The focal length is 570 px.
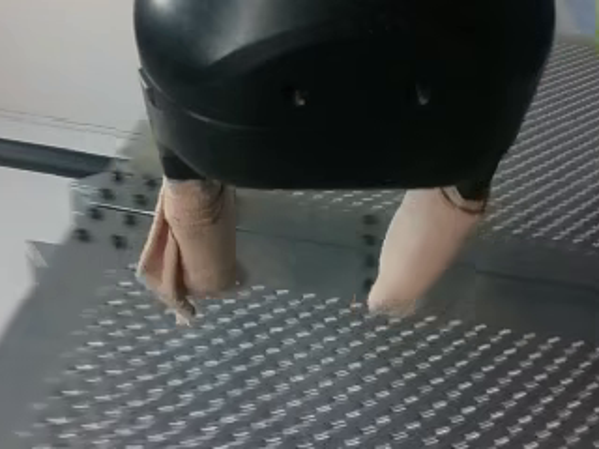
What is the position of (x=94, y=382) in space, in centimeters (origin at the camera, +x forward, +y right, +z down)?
(36.0, -13.2, 10.2)

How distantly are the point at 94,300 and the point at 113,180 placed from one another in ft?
0.501

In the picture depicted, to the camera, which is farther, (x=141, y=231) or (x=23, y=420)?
(x=141, y=231)

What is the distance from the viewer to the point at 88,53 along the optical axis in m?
1.620

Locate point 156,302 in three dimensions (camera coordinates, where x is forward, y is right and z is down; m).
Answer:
(0.423, -0.108, 0.058)

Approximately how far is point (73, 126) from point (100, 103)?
126mm

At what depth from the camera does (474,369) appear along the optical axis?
42.3 centimetres

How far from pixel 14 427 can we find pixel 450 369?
29.4cm

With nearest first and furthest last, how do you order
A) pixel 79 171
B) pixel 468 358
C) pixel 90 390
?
pixel 90 390, pixel 468 358, pixel 79 171

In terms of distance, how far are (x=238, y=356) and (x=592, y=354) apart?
0.918 ft

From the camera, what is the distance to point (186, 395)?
1.195 ft

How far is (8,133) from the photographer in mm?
1708

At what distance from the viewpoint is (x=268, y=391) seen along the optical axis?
0.378 metres

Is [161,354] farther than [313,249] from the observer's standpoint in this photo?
No

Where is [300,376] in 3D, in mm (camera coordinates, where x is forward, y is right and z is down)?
(392, 1, 106)

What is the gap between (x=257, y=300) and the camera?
44.1 centimetres

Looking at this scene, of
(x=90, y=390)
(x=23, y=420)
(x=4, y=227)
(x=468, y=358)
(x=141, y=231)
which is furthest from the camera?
(x=4, y=227)

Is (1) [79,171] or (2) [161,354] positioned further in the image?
(1) [79,171]

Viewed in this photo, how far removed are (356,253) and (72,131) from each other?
1508 mm

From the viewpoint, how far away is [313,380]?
0.391m

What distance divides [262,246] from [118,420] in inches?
7.78

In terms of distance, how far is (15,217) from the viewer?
1487 millimetres

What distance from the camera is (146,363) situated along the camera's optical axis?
14.89 inches
